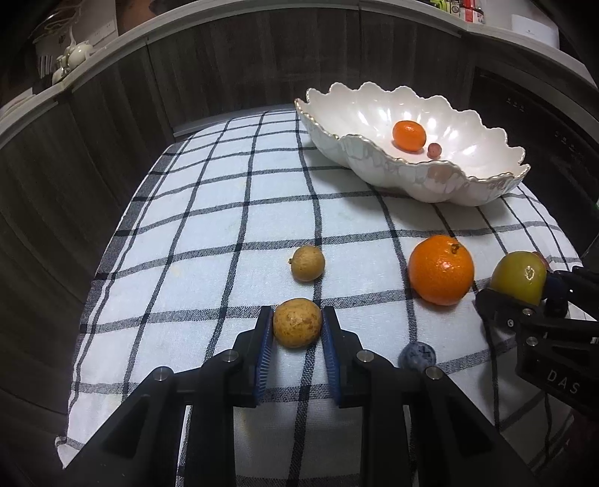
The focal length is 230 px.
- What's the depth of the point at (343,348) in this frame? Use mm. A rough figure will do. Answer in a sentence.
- The camera sees the point at (343,348) at a depth of 80 millimetres.
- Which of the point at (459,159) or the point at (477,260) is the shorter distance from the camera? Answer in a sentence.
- Checking the point at (459,159) against the point at (477,260), the one with less depth is the point at (477,260).
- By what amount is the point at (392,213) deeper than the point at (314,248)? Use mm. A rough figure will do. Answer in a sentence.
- Taking the point at (314,248) as the reference, the point at (392,213) is farther away by 41 millimetres.
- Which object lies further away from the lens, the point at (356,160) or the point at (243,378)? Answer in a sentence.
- Between the point at (356,160) and the point at (243,378), the object deeper in the scene is the point at (356,160).
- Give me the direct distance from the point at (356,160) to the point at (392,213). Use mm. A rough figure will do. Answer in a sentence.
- Taking depth into account, the point at (356,160) and the point at (392,213) are 59 millimetres apart.
